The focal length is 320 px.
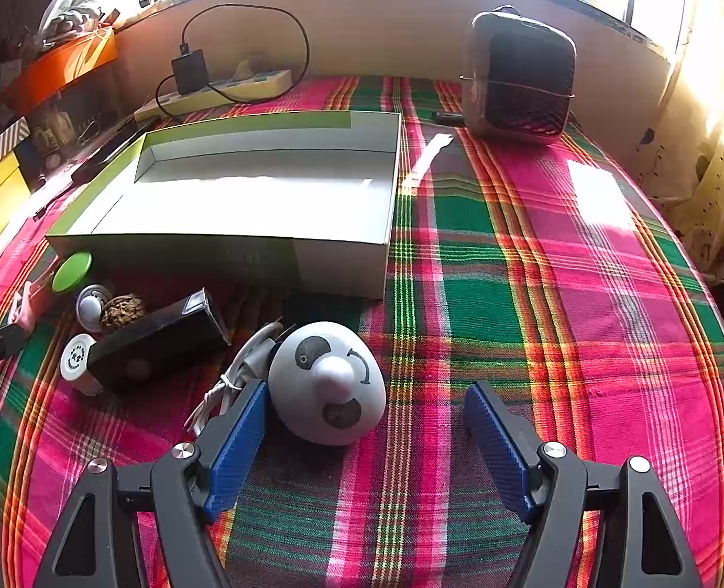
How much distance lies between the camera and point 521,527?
0.084 m

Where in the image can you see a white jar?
(77, 362)

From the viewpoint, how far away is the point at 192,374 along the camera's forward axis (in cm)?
12.6

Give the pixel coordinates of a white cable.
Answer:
[232, 380]

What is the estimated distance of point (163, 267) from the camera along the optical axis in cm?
15.1

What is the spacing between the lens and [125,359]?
105 mm

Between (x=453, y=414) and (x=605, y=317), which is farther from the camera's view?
(x=605, y=317)

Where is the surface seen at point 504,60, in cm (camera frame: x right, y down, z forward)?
(12.2, -20.3, 20.5)

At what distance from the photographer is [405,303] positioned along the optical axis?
0.488ft

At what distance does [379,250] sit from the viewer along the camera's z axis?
125 mm

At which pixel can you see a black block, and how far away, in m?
(158, 346), 0.111 m

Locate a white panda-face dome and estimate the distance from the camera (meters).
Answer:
(326, 383), 0.097 meters

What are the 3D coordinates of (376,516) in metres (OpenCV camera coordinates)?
(0.005, 0.077, 0.093)

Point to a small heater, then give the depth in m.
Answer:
(523, 77), 0.213 m

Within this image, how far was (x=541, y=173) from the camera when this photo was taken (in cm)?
23.8

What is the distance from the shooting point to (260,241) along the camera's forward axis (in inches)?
5.01

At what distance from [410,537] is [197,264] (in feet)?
0.495

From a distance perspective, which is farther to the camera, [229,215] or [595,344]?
[229,215]

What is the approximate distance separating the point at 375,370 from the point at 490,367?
0.180ft

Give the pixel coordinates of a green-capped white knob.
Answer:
[72,272]

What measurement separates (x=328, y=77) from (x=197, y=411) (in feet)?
1.662

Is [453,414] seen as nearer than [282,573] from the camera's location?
No

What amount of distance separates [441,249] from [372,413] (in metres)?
0.104
